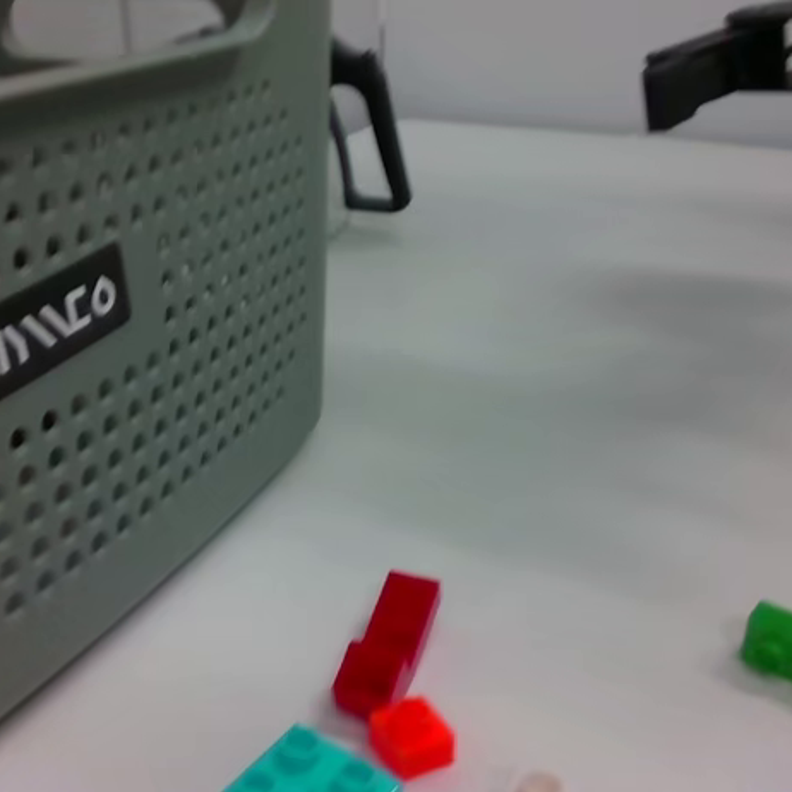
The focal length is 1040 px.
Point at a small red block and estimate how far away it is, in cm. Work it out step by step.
Location: (412, 738)
Endpoints: (376, 752), (446, 724)
Span in the image = sqrt((446 - 376)^2 + (752 - 724)^2) = 75 px
True span ≈ 1.8 cm
Distance = focal length * true span / span in the image = 1040 * 1.8 / 75 = 25.0 cm
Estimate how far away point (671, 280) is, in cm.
56.1
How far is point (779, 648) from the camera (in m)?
0.277
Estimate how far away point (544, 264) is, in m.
0.588
